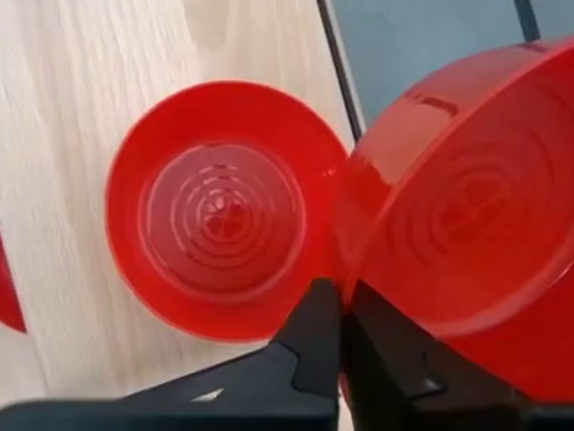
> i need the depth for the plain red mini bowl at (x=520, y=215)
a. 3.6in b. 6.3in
b
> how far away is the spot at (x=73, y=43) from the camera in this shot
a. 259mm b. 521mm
a
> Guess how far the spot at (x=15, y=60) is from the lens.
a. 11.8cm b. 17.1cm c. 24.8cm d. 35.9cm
c
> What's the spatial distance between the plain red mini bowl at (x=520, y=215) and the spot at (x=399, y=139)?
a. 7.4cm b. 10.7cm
a
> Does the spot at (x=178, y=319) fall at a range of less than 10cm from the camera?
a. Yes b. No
b
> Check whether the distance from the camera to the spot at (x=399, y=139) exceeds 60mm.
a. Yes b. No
a
